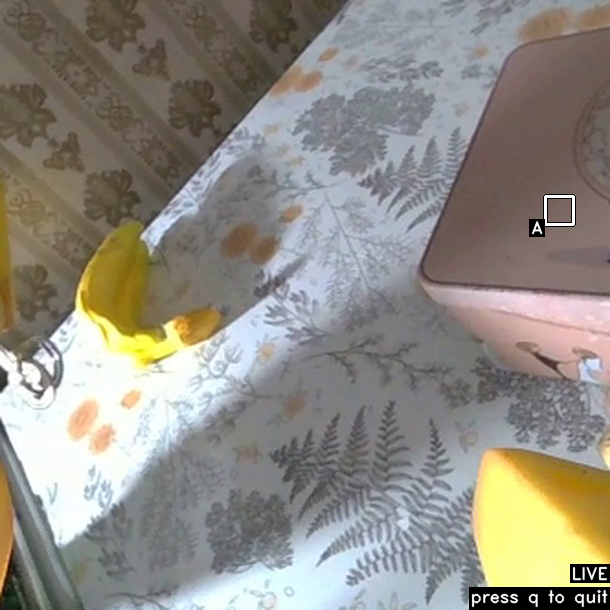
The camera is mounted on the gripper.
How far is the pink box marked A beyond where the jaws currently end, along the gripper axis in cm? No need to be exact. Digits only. 24
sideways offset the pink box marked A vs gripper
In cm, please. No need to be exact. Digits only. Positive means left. -15
